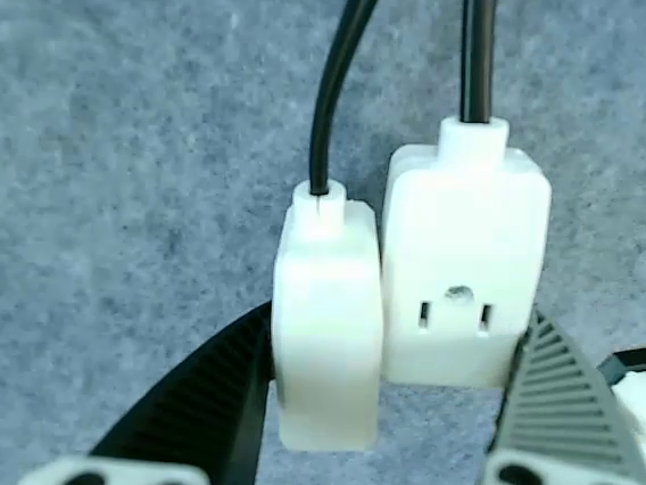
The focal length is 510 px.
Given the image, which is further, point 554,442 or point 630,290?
point 630,290

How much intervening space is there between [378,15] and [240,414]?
3.18 inches

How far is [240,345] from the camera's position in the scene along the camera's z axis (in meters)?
0.110

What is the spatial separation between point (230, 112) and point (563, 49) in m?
0.074

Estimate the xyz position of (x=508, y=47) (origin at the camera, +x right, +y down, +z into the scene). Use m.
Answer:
(0.040, -0.042, 0.110)

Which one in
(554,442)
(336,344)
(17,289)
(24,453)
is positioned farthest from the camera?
(24,453)

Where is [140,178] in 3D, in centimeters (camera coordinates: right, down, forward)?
(-3.9, -1.4, 11.1)

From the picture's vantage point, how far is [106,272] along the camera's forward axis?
12.3 cm

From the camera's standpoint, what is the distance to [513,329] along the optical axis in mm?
103

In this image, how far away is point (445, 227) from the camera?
9.4 cm

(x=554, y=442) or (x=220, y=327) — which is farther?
(x=220, y=327)

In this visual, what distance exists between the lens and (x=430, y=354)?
0.107m

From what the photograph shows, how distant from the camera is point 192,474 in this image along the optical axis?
75 millimetres

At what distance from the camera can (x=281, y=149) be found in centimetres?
11.4

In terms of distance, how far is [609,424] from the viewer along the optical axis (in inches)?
3.30

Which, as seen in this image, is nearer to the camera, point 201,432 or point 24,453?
point 201,432

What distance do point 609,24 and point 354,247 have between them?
76 mm

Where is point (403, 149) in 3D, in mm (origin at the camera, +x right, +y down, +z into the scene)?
(16, -18, 101)

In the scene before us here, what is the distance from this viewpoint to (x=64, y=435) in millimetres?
151

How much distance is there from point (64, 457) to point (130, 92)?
0.381 feet

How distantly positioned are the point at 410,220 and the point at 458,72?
4.0 centimetres

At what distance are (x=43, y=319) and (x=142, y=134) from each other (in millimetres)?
56

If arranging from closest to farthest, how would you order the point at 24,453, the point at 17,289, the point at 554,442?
the point at 554,442 < the point at 17,289 < the point at 24,453
